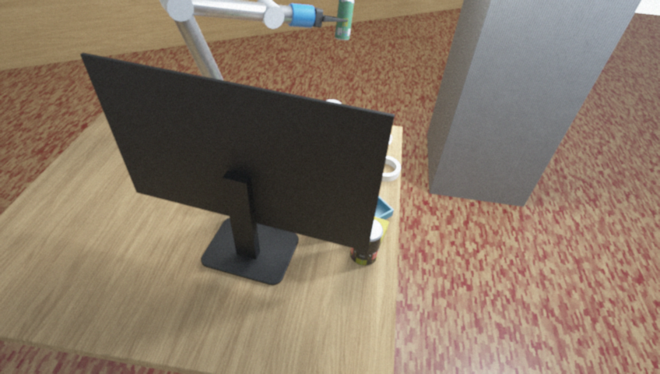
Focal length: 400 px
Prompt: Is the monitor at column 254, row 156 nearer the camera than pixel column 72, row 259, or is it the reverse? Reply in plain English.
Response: Comparing how far the monitor at column 254, row 156 and pixel column 72, row 259 are from the camera, the nearer is the monitor at column 254, row 156.

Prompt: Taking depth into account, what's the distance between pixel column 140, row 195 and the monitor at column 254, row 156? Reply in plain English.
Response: The 3D distance between pixel column 140, row 195 and the monitor at column 254, row 156 comes to 21.7 in.

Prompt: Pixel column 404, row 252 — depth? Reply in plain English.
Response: As far as I can tell, pixel column 404, row 252 is 82.1 in from the camera.

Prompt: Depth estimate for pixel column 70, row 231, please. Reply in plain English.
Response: The camera depth at pixel column 70, row 231 is 42.1 in.

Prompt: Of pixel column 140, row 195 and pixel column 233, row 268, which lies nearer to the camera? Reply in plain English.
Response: Comparing how far pixel column 140, row 195 and pixel column 233, row 268 are from the camera, the nearer is pixel column 233, row 268.

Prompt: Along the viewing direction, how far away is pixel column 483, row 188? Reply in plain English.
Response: Pixel column 483, row 188 sits 91.1 in from the camera.

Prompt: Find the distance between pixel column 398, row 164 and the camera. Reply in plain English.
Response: The image puts pixel column 398, row 164 at a depth of 51.0 in.

